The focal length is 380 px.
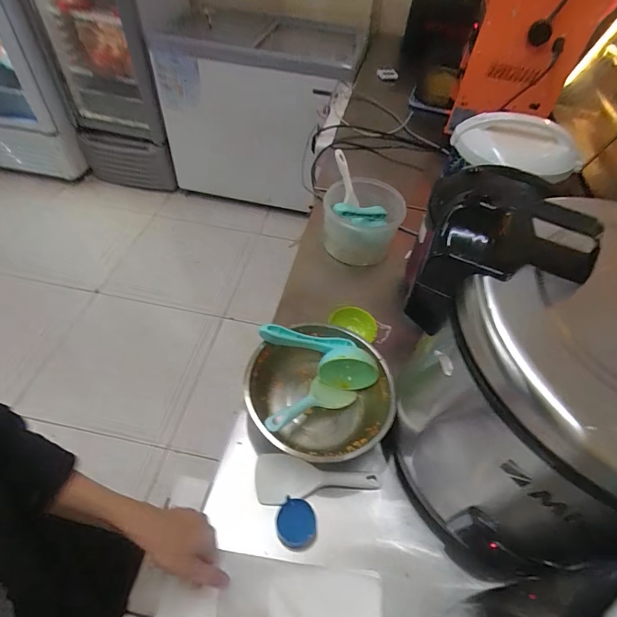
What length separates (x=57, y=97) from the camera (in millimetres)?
2028

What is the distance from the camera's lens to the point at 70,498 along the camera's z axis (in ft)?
1.272

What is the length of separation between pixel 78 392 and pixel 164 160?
1.374 m

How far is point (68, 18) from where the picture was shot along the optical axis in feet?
6.151

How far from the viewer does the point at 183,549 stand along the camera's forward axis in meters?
0.406

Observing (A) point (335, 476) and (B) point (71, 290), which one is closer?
(A) point (335, 476)

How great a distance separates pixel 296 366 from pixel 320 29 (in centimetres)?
230.4

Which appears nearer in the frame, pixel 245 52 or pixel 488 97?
pixel 488 97

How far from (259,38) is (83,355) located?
1.626 metres

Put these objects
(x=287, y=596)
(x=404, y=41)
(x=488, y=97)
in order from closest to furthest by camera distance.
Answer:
(x=287, y=596) < (x=488, y=97) < (x=404, y=41)

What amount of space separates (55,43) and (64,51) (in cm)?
5.0

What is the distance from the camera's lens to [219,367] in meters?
1.707

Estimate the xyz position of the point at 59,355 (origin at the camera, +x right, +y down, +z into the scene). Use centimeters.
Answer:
(-108.2, 20.3, 166.0)

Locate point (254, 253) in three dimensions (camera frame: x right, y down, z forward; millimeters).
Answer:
(-299, -305, 2101)

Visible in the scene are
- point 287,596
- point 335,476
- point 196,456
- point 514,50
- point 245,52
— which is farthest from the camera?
point 245,52

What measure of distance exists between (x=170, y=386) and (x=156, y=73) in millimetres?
1575

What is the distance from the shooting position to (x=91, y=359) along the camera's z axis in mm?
1686

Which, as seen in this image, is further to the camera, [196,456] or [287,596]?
[196,456]

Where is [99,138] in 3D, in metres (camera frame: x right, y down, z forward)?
(-1.195, -0.968, 2.184)

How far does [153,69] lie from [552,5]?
1.782m

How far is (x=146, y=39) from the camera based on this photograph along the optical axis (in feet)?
6.129

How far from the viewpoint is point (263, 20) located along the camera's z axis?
1701 mm

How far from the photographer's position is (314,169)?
1.313m
